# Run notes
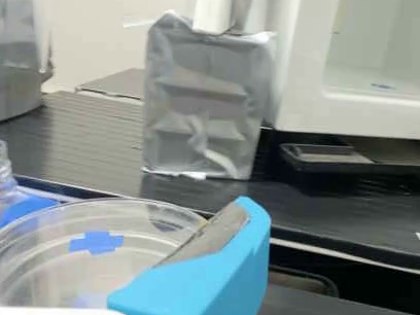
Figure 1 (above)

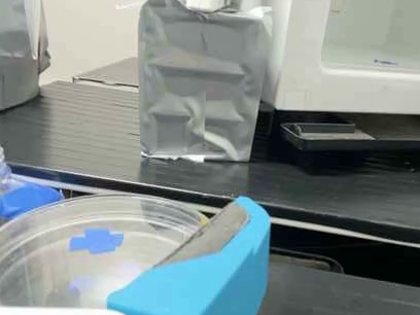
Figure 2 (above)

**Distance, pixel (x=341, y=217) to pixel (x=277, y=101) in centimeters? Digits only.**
11.6

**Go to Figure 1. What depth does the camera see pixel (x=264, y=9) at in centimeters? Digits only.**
39.2

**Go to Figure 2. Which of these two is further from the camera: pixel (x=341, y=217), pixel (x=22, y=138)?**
pixel (x=22, y=138)

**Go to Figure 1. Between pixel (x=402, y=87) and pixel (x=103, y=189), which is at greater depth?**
pixel (x=402, y=87)

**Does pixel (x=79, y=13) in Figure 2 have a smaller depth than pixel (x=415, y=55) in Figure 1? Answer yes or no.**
no

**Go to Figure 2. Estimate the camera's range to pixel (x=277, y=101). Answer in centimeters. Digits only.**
35.8

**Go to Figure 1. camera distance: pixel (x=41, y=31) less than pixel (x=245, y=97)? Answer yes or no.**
no

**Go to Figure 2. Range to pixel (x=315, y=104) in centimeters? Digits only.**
36.8

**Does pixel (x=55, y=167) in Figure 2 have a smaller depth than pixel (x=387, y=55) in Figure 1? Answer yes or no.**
yes

